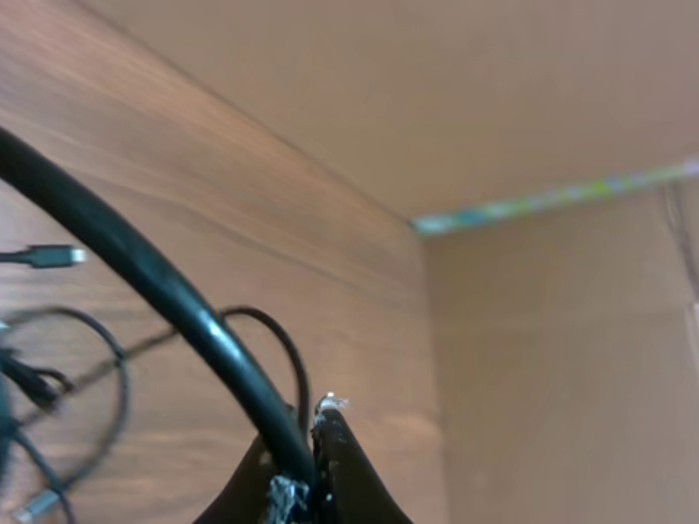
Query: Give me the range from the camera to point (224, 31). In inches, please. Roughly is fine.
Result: The camera is 18 inches from point (224, 31).
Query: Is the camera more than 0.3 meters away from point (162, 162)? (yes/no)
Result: Yes
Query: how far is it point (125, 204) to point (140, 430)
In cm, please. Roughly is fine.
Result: The distance is about 20 centimeters.
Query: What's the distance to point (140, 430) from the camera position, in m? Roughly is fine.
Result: I'd say 0.38 meters.
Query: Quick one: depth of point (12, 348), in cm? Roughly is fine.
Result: 31 centimeters.
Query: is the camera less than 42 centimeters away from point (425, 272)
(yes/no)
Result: No
